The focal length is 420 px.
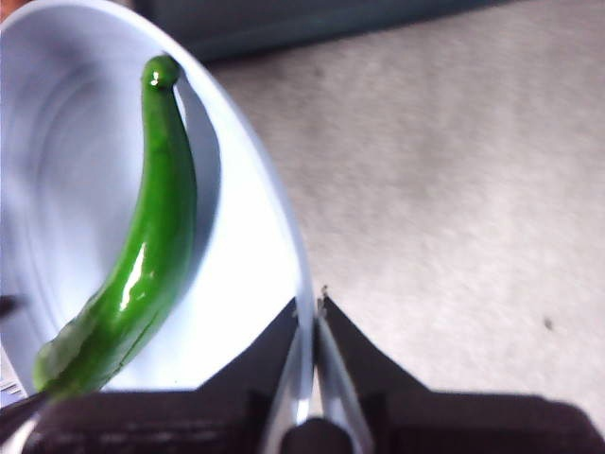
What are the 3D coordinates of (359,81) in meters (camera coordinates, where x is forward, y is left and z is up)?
(0.211, -0.024, 0.071)

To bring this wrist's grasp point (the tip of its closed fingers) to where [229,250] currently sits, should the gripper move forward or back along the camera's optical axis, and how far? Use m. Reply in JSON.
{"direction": "forward", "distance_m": 0.029}

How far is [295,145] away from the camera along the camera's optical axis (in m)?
0.234

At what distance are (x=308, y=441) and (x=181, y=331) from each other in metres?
0.120

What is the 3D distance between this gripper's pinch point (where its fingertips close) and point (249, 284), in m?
0.036

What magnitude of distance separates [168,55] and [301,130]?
0.105 m

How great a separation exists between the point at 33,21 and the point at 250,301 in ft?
0.396

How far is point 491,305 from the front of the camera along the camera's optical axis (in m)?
0.203

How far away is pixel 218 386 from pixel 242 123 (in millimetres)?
64

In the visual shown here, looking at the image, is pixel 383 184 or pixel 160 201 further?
pixel 383 184

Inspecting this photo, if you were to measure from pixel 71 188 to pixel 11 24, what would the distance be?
0.068 metres

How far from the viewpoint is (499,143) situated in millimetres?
187

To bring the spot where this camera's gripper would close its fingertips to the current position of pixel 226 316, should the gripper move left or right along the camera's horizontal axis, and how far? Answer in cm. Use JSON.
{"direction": "left", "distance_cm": 3.2}

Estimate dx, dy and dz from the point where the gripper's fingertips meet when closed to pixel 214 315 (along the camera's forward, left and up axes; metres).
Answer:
(0.040, 0.038, -0.005)

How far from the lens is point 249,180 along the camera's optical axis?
137 millimetres

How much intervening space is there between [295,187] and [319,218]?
0.075ft

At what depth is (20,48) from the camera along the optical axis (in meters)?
0.154

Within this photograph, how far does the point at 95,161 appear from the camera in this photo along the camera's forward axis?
0.178 metres

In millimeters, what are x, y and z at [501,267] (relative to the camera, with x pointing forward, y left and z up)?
(197, -88, -19)

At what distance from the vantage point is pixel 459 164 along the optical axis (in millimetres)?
196

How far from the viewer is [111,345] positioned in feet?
0.536

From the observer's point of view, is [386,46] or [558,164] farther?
[386,46]

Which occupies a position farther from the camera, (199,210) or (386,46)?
(386,46)

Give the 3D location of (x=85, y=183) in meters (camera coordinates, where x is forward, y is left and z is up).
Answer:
(0.184, 0.096, 0.018)

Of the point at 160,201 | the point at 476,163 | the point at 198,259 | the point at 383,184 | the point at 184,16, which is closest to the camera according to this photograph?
the point at 160,201

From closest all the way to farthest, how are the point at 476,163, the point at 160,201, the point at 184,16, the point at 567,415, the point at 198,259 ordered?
1. the point at 567,415
2. the point at 160,201
3. the point at 198,259
4. the point at 476,163
5. the point at 184,16

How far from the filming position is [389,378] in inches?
3.29
